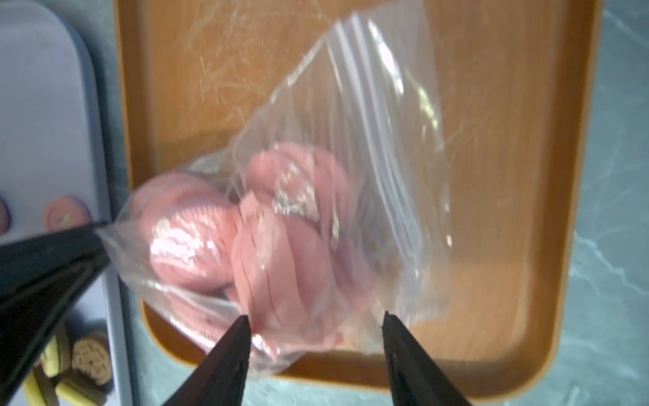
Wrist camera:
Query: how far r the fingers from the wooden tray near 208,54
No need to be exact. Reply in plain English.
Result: The separation between the fingertips and the wooden tray near 208,54 measures 14 cm.
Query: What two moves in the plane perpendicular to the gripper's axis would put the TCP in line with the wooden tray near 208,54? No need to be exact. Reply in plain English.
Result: To line the gripper up with the wooden tray near 208,54 in its own frame, it should move 6 cm to the left and 10 cm up.
